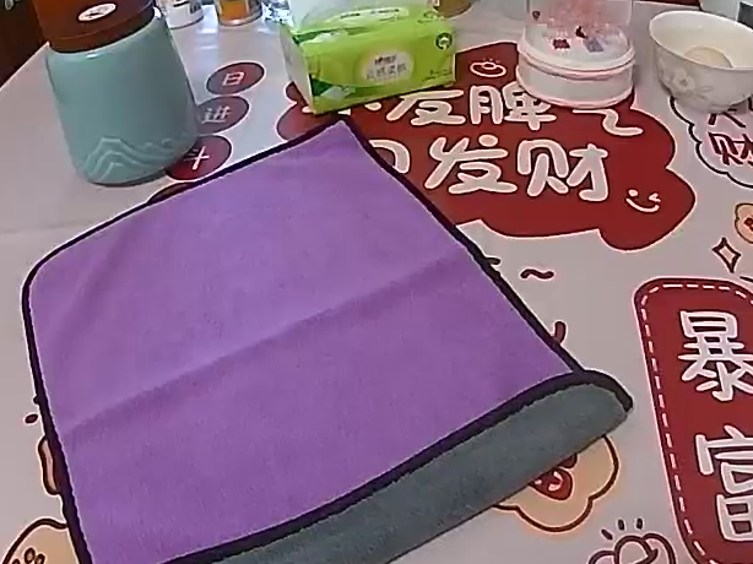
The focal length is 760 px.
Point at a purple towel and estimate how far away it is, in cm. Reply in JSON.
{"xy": [269, 340], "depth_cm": 45.3}
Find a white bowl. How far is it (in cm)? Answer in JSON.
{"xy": [708, 57], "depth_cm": 57.5}
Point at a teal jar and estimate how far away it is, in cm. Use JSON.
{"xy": [119, 95], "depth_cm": 51.4}
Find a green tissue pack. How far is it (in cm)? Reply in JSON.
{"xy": [370, 50], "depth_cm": 58.4}
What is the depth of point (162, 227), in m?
0.529
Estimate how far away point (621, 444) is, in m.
0.396
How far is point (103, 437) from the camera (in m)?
0.416
